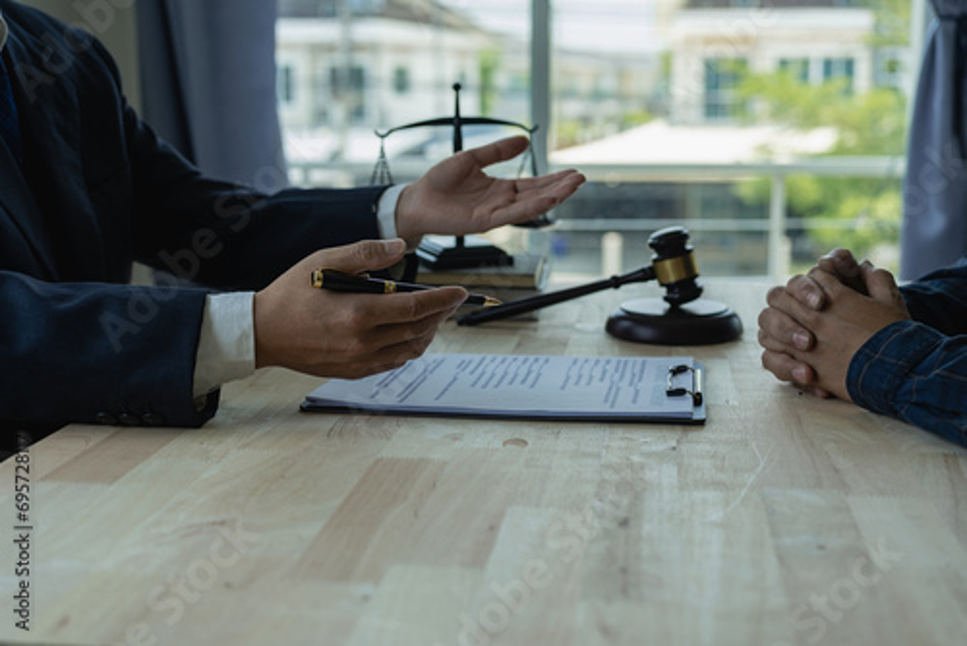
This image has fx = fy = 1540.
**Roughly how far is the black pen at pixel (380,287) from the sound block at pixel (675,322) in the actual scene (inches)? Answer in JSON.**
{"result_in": 13.6}

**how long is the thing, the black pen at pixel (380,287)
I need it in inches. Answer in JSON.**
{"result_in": 5.1}

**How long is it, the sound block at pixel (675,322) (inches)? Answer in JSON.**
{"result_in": 4.6}

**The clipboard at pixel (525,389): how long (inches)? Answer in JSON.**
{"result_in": 11.7}

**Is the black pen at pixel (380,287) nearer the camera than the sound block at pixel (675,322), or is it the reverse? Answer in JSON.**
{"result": "black pen"}

